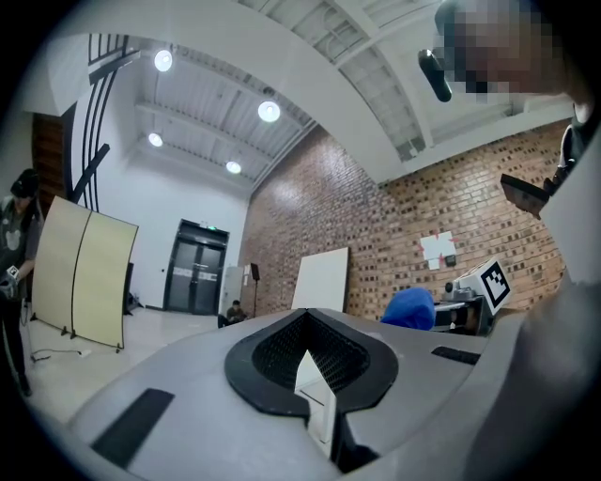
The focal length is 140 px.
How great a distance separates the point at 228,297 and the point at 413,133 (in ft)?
18.162

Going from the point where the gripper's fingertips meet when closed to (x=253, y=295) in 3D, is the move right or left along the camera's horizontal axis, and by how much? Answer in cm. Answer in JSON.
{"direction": "left", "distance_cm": 137.6}

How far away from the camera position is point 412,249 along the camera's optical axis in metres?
1.185

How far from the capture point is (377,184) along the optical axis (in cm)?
165.0

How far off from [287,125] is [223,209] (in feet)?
13.024

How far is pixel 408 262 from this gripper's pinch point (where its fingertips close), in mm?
1478

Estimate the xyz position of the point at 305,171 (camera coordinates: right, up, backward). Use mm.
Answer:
(27, 1561, -3080)

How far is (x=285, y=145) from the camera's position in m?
4.495

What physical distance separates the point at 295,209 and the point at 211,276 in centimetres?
409.5

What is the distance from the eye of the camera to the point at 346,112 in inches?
34.57

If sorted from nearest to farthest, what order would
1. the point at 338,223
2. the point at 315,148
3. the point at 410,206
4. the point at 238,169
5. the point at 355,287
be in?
the point at 410,206, the point at 355,287, the point at 338,223, the point at 315,148, the point at 238,169

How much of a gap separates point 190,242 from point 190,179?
98.65 inches

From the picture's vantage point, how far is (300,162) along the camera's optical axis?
3.390 m

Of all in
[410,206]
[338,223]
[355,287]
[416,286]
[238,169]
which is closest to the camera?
[416,286]

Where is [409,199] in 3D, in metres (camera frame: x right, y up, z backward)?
(1.131, 0.429, -1.298)

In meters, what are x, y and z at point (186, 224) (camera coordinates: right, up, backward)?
(-4.269, 0.558, -4.277)

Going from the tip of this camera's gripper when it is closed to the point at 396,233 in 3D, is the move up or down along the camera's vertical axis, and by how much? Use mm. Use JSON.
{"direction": "up", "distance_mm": 117}

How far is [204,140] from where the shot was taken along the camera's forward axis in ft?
13.051

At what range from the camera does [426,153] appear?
1160mm

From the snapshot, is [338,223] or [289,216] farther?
[289,216]

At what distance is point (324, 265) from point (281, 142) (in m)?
4.703

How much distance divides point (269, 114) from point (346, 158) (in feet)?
7.411

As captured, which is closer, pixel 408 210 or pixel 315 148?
pixel 408 210

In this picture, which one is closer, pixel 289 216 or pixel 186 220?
pixel 289 216

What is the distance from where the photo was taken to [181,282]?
12.600 ft

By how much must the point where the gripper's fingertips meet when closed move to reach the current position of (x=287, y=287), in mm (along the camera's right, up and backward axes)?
(-310, -810, -2389)

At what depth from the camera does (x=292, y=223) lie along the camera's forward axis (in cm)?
291.2
